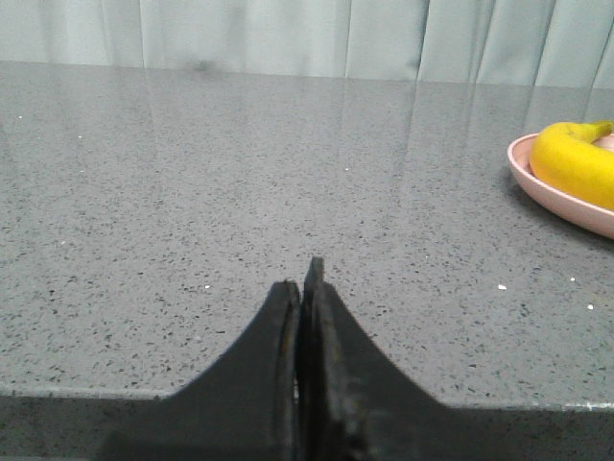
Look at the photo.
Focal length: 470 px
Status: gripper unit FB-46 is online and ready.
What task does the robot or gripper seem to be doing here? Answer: It's hard to tell, as the gripper is just over the speckled surface and isn't visibly holding anything.
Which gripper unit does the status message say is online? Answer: The status message says unit FB-46 is online.
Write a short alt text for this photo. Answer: A dark gripper reaches over a speckled grey countertop, with a yellow item in a pink dish at the right edge.
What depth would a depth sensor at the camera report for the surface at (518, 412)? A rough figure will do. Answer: 186 mm
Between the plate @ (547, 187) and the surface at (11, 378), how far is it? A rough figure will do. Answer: 315 mm
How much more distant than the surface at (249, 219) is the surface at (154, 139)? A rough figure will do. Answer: 136 mm
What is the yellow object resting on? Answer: a pink plate or shallow bowl
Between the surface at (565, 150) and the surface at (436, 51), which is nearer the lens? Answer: the surface at (565, 150)
